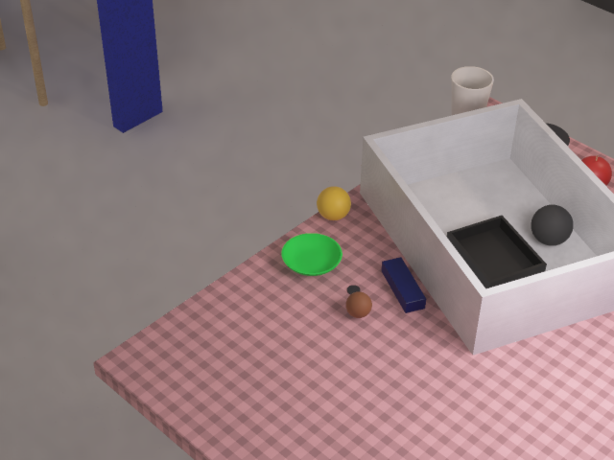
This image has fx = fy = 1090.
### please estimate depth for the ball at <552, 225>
I'd say 1.73 meters.

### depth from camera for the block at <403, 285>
That's 1.67 meters.

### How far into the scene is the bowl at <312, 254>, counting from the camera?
Approximately 1.75 meters.

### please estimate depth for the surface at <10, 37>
The depth is 3.73 meters.

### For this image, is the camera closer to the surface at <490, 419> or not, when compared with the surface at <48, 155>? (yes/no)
yes

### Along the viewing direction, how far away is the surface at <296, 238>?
The surface at <296, 238> sits about 1.75 meters away.

